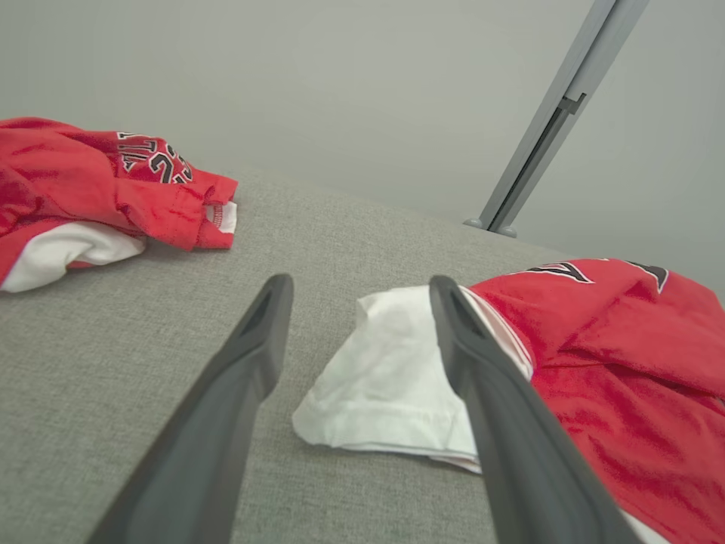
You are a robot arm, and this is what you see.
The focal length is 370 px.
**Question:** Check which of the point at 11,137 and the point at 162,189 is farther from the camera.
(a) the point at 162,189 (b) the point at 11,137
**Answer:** (a)

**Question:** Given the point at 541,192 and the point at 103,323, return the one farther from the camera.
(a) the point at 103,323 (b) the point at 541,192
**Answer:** (b)

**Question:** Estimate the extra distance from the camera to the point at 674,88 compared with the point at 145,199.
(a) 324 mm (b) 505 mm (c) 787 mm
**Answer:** (a)

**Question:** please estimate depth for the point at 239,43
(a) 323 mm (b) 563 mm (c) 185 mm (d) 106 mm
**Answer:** (b)

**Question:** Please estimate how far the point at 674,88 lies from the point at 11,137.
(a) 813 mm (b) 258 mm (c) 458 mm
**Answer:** (a)

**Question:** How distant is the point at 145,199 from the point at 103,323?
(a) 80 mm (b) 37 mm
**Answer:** (a)

